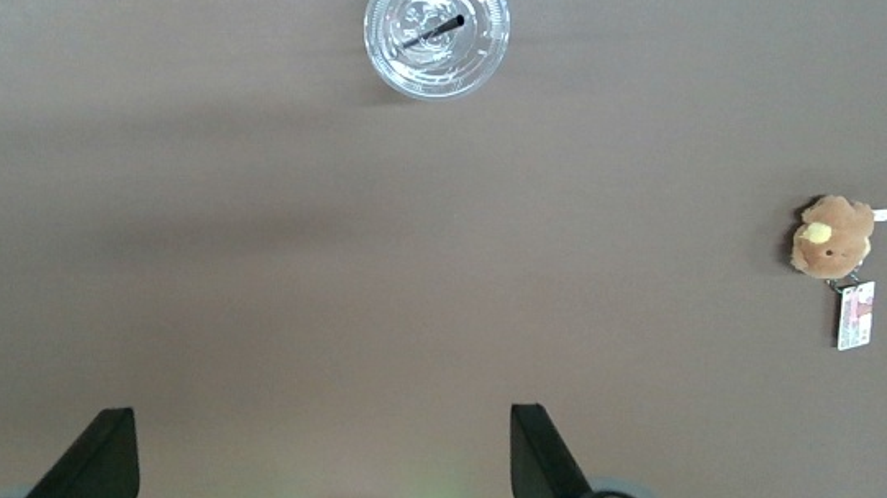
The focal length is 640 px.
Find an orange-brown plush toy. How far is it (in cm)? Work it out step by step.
Location: (830, 244)
Opposite edges: (826, 279), (839, 197)
Apparent size = sqrt((839 - 826)^2 + (279 - 197)^2) = 83 px
Physical size: about 7.8 cm
Distance = focal length * physical size / apparent size = 640 * 7.8 / 83 = 60.1 cm
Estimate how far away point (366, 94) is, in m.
0.580
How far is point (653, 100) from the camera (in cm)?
57.2
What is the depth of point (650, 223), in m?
0.602
